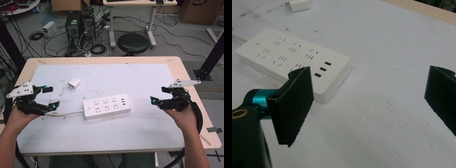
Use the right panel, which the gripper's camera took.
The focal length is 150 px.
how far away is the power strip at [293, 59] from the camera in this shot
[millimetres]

About 277 mm.

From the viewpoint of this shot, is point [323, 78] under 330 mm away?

Yes.

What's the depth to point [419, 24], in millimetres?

About 341 mm.

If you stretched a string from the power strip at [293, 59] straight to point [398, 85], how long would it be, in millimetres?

About 190 mm.

